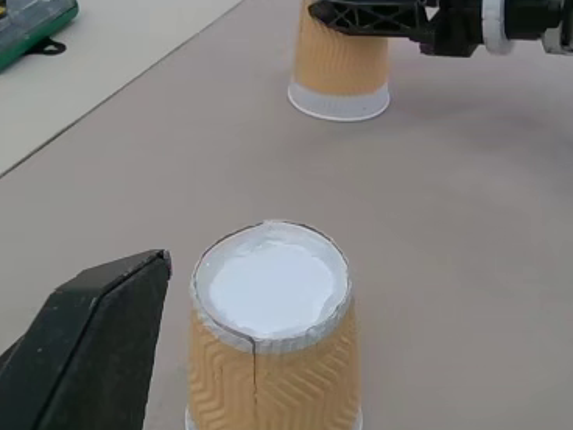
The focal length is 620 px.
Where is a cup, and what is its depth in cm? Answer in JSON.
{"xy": [274, 357], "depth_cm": 18.2}
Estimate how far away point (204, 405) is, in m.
0.207
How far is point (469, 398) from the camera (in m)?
0.260
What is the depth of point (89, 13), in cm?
52.3
